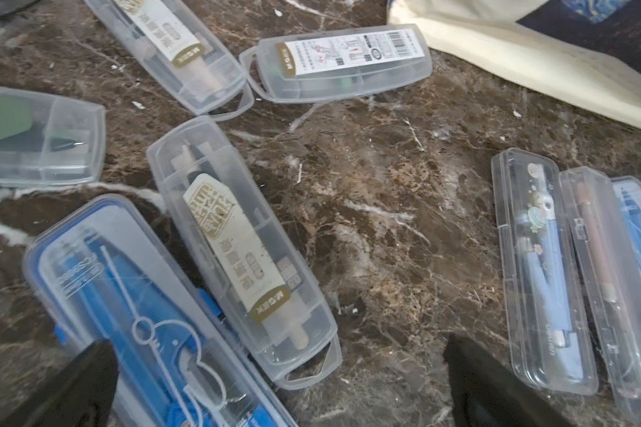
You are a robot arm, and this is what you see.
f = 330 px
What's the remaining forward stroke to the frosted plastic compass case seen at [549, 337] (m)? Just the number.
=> 0.07
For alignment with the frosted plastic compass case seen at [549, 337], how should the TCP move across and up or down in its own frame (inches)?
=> right by 6; down by 3
